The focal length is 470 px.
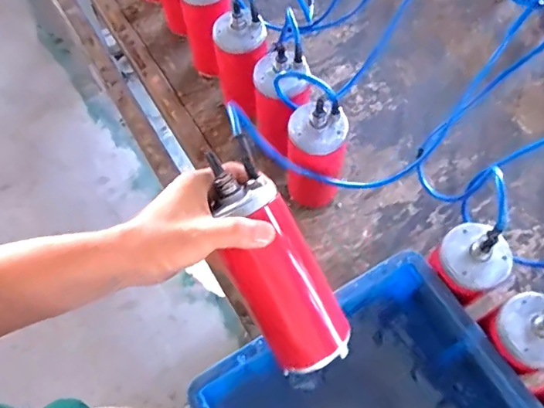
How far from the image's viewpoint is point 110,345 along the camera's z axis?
52.95 inches

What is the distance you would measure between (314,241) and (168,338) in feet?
2.864

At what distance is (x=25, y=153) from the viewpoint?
1740mm

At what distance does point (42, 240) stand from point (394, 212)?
49.9cm

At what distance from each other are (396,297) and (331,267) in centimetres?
14.4

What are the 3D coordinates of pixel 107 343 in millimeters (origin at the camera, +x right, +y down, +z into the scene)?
(-468, 395, 1342)

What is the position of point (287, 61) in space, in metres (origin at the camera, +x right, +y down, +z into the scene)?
(0.021, -0.186, 0.619)

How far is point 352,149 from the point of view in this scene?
30.54 inches

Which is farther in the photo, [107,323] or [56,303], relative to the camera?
[107,323]

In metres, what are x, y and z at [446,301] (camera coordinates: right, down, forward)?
(0.190, 0.106, 0.515)

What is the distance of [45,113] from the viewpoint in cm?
173.8

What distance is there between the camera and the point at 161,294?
4.668 feet

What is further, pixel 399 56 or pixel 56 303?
pixel 399 56

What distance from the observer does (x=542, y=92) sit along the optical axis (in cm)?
79.7

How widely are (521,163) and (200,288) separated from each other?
1.017 m

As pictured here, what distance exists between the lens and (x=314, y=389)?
0.599 metres

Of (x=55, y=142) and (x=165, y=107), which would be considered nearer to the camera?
(x=165, y=107)

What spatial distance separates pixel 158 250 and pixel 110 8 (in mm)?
671

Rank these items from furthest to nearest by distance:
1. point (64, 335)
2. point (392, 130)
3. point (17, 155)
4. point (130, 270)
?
point (17, 155), point (64, 335), point (392, 130), point (130, 270)

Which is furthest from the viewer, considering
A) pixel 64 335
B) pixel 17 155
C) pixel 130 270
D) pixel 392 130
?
pixel 17 155

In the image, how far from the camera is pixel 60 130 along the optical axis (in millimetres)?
1747

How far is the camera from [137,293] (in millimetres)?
1404

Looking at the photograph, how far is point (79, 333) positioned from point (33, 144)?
0.799m
